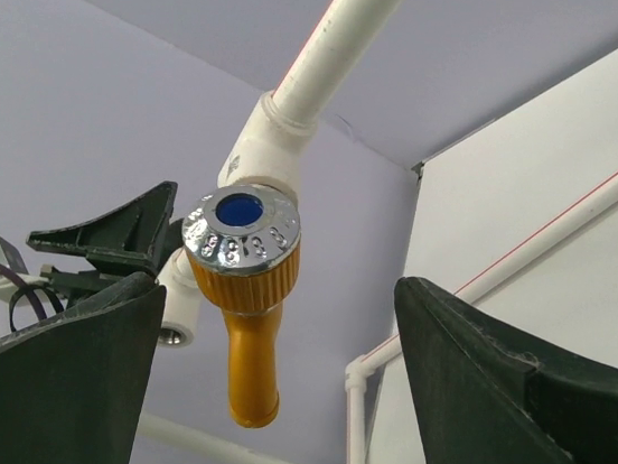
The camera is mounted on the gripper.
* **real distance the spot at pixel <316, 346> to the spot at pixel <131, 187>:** 38.0 cm
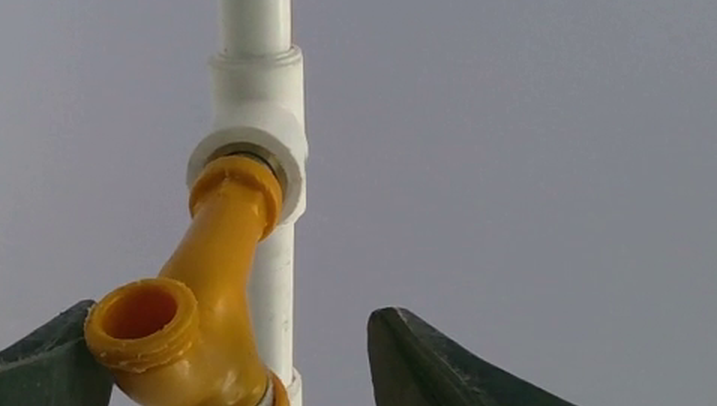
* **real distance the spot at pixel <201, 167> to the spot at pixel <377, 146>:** 44.7 cm
